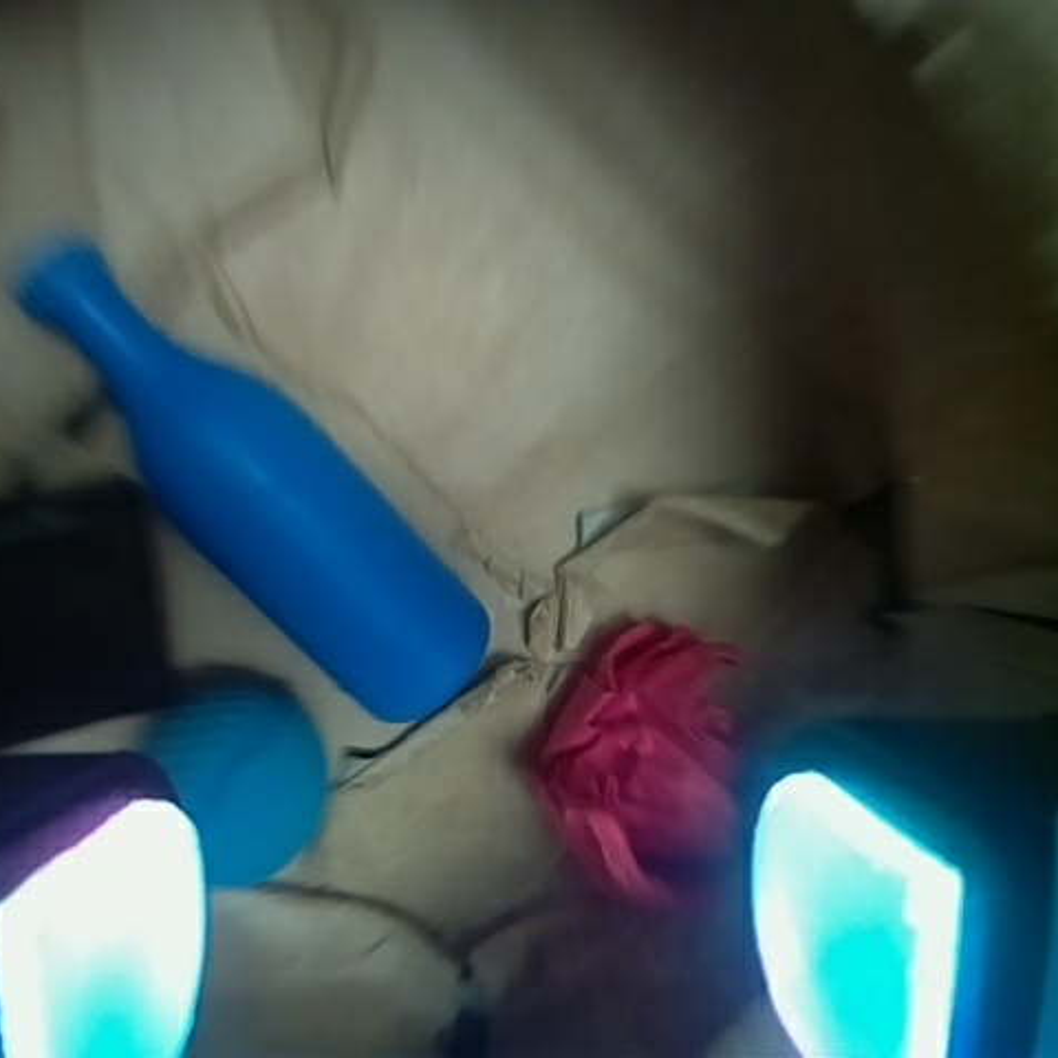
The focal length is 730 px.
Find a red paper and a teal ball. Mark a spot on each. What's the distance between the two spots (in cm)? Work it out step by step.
Red paper: at (638, 750), depth ≈ 15.0 cm
Teal ball: at (241, 772), depth ≈ 13.8 cm
Offset across the image ≈ 7.9 cm
Depth offset = 15.0 − 13.8 = 1.2 cm
Distance = √(offset across the image² + depth offset²) = √(7.9² + 1.2²) = 8.0 cm
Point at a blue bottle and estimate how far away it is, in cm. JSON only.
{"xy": [270, 521], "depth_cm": 13.3}
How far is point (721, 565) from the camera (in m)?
0.179
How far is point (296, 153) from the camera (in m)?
0.140
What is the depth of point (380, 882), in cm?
18.2
